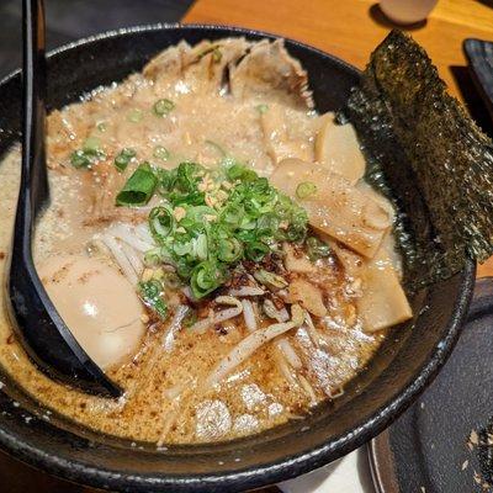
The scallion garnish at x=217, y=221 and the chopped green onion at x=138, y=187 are 0.037 meters apart.
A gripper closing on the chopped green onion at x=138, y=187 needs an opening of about 0.011 meters.
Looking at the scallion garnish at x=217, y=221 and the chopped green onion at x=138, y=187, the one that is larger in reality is the scallion garnish.
